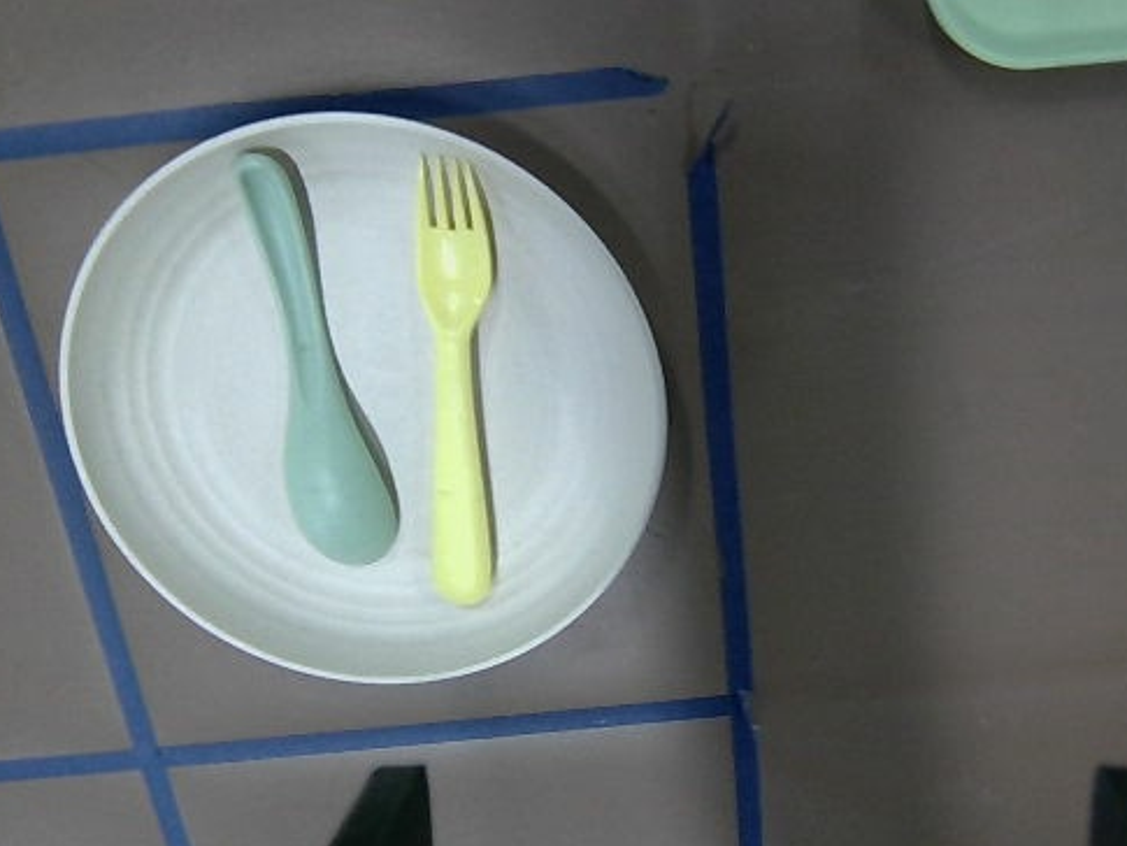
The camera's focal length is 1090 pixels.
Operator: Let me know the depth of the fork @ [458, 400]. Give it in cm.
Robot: 37.9 centimetres
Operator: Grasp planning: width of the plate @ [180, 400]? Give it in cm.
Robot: 20.4 centimetres
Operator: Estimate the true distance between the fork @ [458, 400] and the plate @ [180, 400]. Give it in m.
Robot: 0.102 metres
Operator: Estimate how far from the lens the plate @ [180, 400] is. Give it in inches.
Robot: 15.3 inches
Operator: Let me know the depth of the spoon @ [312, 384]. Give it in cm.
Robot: 37.9 centimetres
